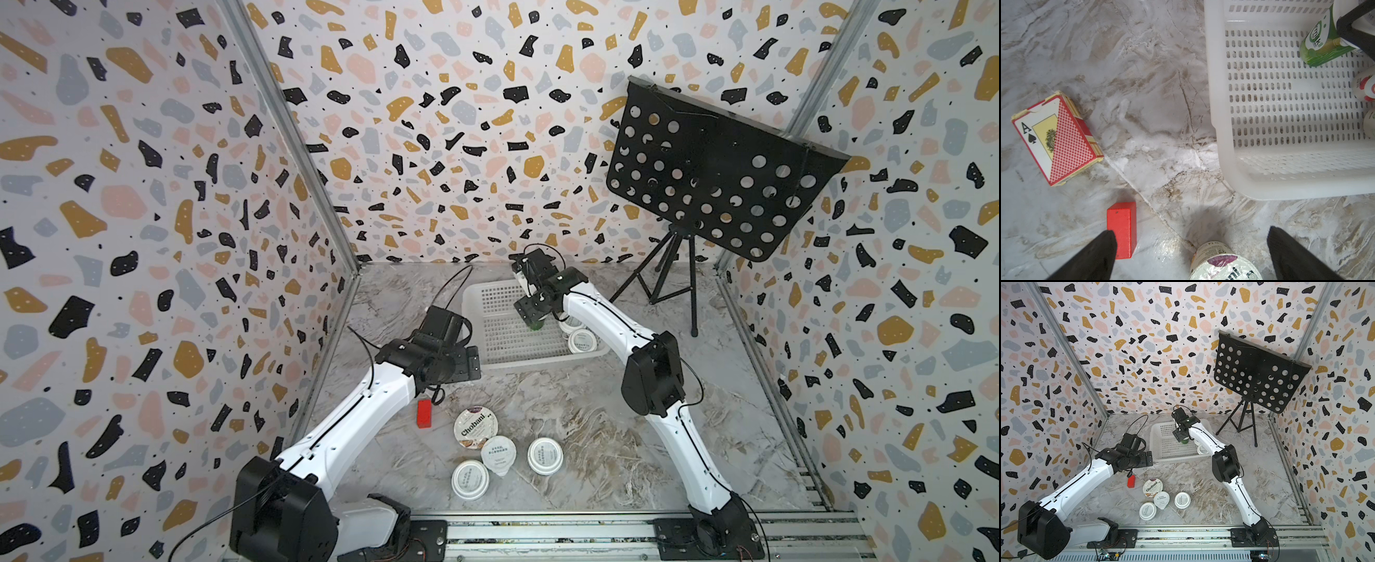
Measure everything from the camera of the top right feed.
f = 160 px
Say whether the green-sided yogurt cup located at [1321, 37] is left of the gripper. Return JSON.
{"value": false}
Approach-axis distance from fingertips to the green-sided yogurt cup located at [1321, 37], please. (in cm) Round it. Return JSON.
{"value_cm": 18}
